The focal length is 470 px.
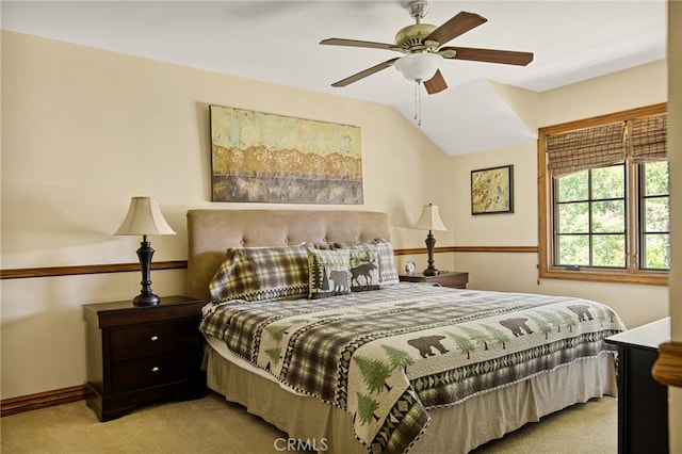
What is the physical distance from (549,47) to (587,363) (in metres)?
2.29

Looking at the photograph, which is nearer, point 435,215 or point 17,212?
point 17,212

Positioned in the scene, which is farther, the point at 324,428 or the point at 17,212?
the point at 17,212

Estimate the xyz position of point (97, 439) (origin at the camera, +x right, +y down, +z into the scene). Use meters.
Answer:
(-1.37, 1.19, 2.66)

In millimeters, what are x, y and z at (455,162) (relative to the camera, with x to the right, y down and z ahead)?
(1344, -756, 5562)

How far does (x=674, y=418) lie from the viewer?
0.84 metres

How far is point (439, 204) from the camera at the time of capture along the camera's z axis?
5.52 m

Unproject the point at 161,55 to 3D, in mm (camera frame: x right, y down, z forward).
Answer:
(-1367, -1302, 3609)

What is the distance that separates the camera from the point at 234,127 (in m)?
4.00

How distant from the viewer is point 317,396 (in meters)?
2.25

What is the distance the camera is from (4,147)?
3.08 metres

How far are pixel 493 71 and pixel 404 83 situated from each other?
785 mm

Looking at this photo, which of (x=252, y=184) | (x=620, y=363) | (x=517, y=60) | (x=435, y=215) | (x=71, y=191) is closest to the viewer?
(x=620, y=363)

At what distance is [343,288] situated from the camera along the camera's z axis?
11.8ft

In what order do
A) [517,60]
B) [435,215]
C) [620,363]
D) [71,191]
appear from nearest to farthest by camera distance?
[620,363] → [517,60] → [71,191] → [435,215]

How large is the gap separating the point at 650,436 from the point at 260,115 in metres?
3.52

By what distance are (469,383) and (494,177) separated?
331 centimetres

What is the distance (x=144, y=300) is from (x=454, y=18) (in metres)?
2.56

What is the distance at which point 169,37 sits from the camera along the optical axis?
3.27m

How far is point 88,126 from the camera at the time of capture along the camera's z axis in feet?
11.1

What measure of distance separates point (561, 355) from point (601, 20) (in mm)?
2184

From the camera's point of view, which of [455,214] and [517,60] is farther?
[455,214]

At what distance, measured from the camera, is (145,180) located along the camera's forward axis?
11.9ft
